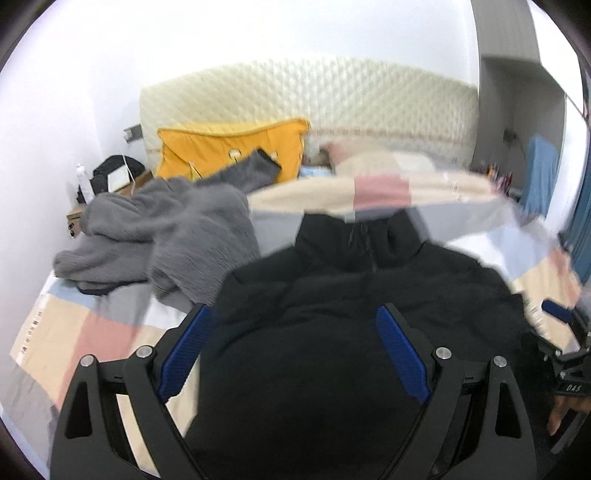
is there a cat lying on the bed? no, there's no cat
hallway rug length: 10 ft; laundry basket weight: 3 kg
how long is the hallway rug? the hallway rug is 10 ft long.
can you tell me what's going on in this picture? a black jacket is laid out on a bed with a colorful patchwork-style cover, with black and blue gripper jaws in the foreground.
Determine whether the point at (241, 225) or the checked bedspread at (369, 188) is closer to the camera. The point at (241, 225).
Distance from the point at (446, 100) to the checked bedspread at (369, 188)? 78.6 cm.
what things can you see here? there's a bed, a black garment, a grey blanket or garment, a yellow pillow, a padded headboard and some gripper jaws.
